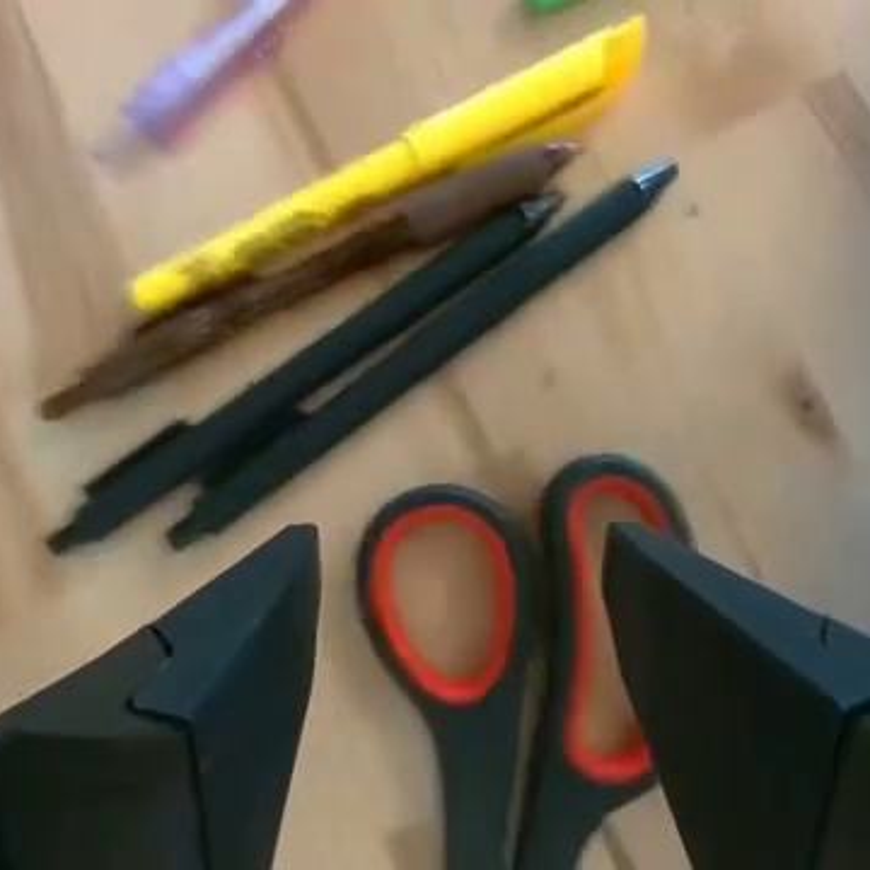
From the viewpoint of someone standing in front of the camera but facing toward the lens, on which side, right or left, does the purple pen at [204, 59] sit relative to the yellow highlighter at [387, 158]?
Answer:
right
Would nudging the yellow highlighter at [387, 158] rightward in the camera's view give it more room from the purple pen at [204, 59]?
Answer:
yes
